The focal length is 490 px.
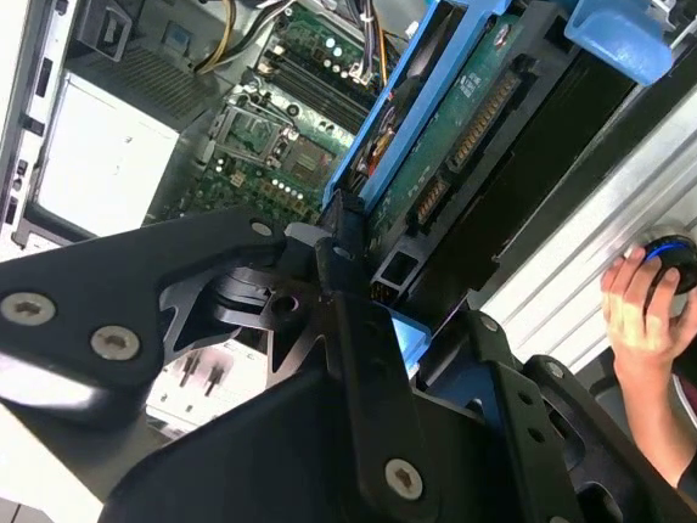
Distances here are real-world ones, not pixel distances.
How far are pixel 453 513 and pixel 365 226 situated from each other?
0.282ft

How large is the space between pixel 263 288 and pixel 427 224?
42 millimetres

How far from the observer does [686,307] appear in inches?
19.88

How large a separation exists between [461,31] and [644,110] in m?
0.229

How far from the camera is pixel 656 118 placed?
29.5 centimetres

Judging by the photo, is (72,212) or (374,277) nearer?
(374,277)

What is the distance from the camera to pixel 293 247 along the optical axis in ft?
0.383

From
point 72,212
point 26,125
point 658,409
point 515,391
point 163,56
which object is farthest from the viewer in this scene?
point 658,409

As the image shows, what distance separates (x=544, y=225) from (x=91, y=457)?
1.078 ft

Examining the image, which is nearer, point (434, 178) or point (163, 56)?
point (434, 178)

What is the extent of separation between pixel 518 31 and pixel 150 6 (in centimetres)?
43.0

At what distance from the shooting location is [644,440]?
2.193ft

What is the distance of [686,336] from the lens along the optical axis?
0.514 meters

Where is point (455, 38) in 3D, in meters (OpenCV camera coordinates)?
(0.029, -0.060, 0.130)

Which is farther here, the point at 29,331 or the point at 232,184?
the point at 232,184

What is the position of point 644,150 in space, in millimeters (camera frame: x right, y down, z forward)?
(299, -113, 480)

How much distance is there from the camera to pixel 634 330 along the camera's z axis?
517 mm

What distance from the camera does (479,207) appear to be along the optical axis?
0.371 ft

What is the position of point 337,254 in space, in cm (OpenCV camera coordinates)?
(-0.3, -0.2, 11.5)

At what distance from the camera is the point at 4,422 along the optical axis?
0.206 ft

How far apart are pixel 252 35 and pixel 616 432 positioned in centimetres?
42.6

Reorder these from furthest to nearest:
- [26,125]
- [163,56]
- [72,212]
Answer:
[163,56], [72,212], [26,125]

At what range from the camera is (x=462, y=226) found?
0.116 metres
